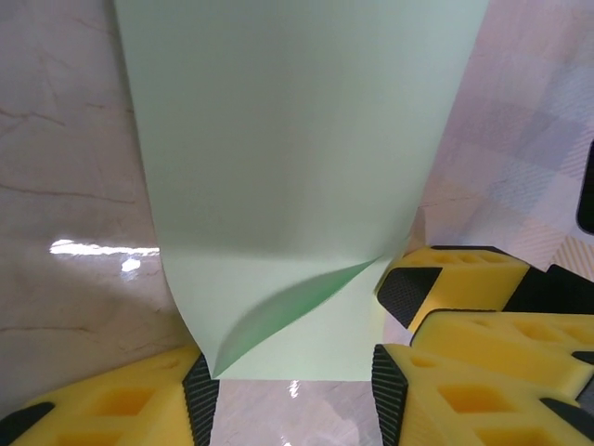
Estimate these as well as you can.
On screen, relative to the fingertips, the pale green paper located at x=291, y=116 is higher.
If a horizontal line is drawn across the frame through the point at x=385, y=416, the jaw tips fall above it.
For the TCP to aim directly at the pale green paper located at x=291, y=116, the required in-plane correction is 0.0 inches to the left and 2.3 inches up.
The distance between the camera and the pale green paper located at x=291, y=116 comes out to 3.0 inches.
